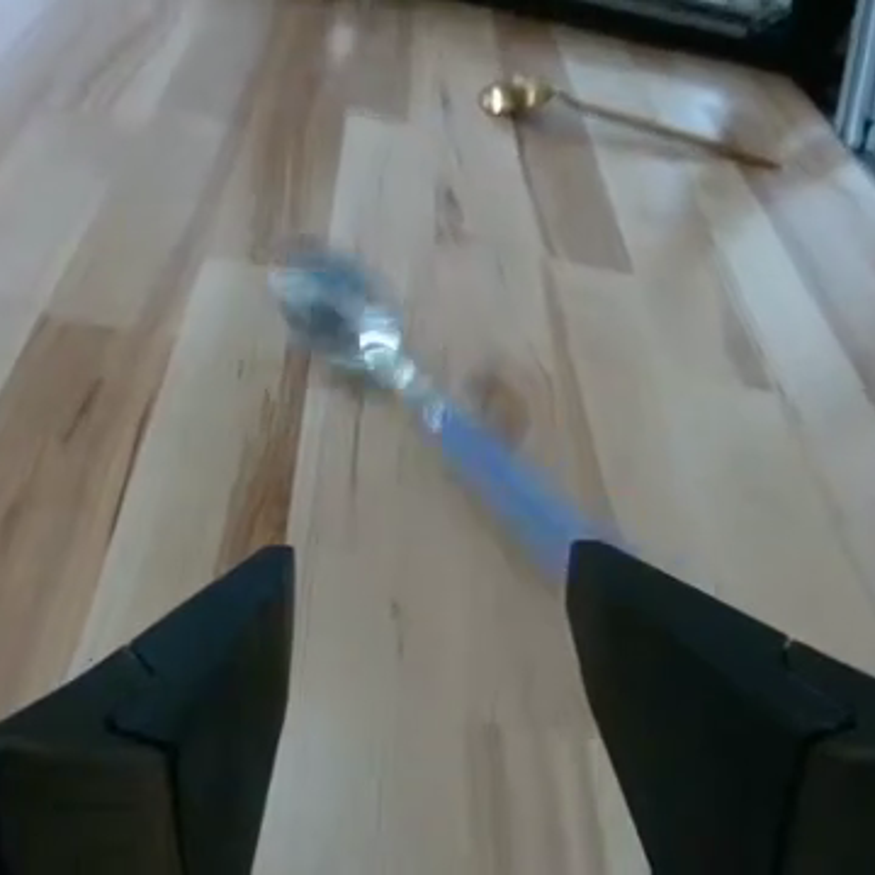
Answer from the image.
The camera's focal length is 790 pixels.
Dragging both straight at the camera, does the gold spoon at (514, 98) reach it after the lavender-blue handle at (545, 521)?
yes
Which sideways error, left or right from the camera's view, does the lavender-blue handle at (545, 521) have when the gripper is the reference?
right
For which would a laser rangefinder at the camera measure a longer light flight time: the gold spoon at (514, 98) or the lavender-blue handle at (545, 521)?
the gold spoon
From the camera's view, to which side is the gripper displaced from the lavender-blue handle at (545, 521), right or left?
left
